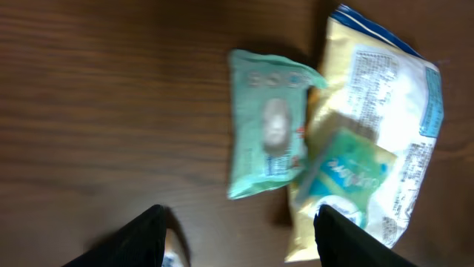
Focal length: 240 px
sideways move to the packet at 272,80 (centimetres)	right 2.6
the packet at 272,80 up/down offset (gripper frame) (centimetres)	up 2.8
